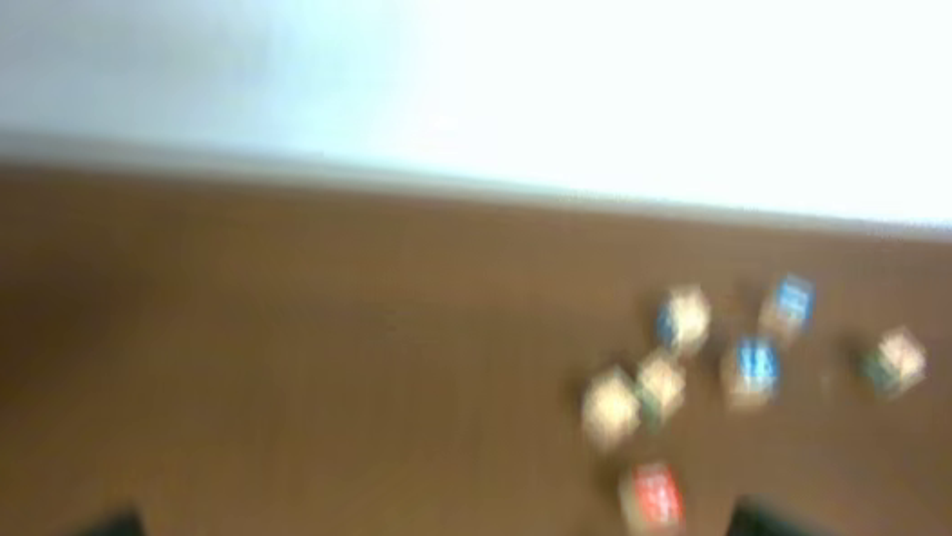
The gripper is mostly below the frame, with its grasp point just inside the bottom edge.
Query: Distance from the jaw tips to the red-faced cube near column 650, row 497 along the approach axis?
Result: About 25.0 centimetres, forward only.
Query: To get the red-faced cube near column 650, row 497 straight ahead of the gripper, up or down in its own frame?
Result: Go down.
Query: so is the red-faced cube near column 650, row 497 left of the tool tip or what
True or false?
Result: False
